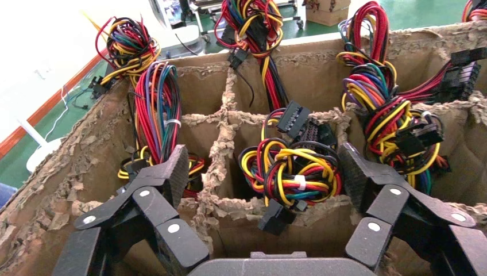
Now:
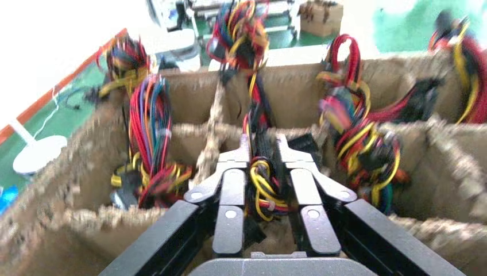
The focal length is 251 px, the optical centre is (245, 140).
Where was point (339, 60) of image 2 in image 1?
[362, 34]
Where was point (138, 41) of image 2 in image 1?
[140, 23]
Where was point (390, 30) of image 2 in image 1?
[399, 15]
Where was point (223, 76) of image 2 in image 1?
[233, 60]
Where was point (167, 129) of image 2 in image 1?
[176, 119]
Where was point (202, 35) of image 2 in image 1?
[206, 31]
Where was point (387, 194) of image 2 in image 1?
[427, 179]
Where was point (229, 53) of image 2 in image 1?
[239, 34]
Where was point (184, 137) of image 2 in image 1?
[194, 127]
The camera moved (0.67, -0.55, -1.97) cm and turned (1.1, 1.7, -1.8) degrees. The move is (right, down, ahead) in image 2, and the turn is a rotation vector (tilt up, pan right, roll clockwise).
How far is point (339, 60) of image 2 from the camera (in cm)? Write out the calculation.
In image 1: (362, 34)
Lens distortion: small
Corrected for the turn = (362, 34) rotated by (-1.1, -1.7, 1.8) degrees = (355, 45)
Parallax in x = 355 - 339 = 16 px
Pixels from centre = 355 - 245 = 110 px
Depth = (focal length * move right - pixels from centre * move ahead) / parallax = (251 * 0.67 - 110 * (-1.97)) / 16 = (168.17 - (-216.7)) / 16 = 384.87 / 16 = 24.1 cm
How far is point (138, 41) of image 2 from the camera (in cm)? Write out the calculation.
In image 1: (140, 23)
Lens distortion: small
Corrected for the turn = (140, 23) rotated by (-1.1, -1.7, 1.8) degrees = (136, 24)
Parallax in y = 24 - 41 = -17 px
Pixels from centre = 24 - 140 = -116 px
Depth = (focal length * move down - pixels from centre * move ahead) / parallax = (251 * (-0.55) - (-116) * (-1.97)) / (-17) = (-138.05 - 228.52) / (-17) = -366.57 / (-17) = 21.6 cm
